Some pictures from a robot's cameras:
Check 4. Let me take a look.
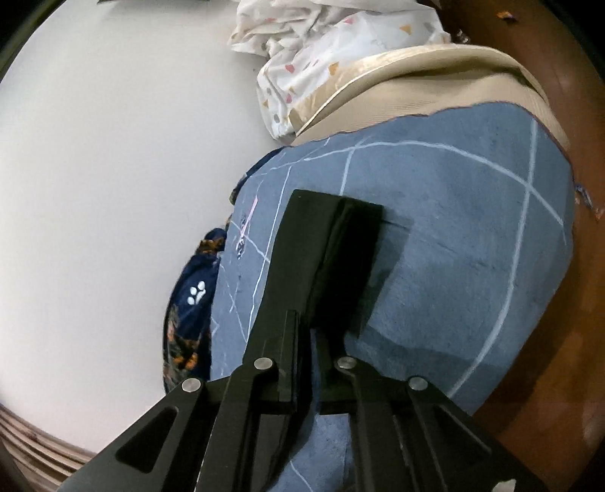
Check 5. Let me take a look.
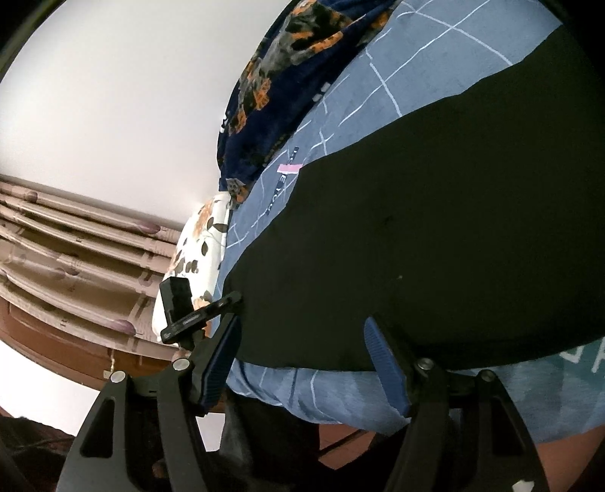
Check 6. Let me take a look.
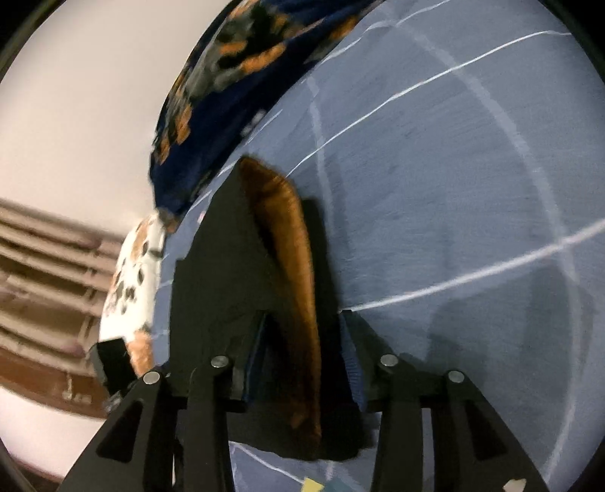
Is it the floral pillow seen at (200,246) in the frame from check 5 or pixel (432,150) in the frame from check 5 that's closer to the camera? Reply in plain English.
Looking at the floral pillow seen at (200,246) in the frame from check 5 and pixel (432,150) in the frame from check 5, what sits nearer the lens is pixel (432,150) in the frame from check 5.
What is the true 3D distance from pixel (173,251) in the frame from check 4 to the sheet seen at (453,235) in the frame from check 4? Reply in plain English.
The sheet seen at (453,235) in the frame from check 4 lies at a distance from pixel (173,251) in the frame from check 4 of about 73.1 cm.
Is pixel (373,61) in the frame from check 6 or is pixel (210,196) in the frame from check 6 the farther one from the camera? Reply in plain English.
Comparing pixel (210,196) in the frame from check 6 and pixel (373,61) in the frame from check 6, the more distant object is pixel (210,196) in the frame from check 6.
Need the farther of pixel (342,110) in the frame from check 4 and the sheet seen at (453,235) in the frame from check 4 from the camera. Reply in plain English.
Comparing how far pixel (342,110) in the frame from check 4 and the sheet seen at (453,235) in the frame from check 4 are from the camera, the farther is pixel (342,110) in the frame from check 4.
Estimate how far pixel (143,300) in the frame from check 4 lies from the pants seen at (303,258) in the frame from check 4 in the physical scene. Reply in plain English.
As the crow flies, the pants seen at (303,258) in the frame from check 4 to pixel (143,300) in the frame from check 4 is 74.3 cm.
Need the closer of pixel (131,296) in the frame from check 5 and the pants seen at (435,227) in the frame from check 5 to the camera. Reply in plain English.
Between the pants seen at (435,227) in the frame from check 5 and pixel (131,296) in the frame from check 5, the nearer to the camera turns out to be the pants seen at (435,227) in the frame from check 5.
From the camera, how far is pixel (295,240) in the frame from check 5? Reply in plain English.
Pixel (295,240) in the frame from check 5 has a depth from the camera of 27.5 cm.
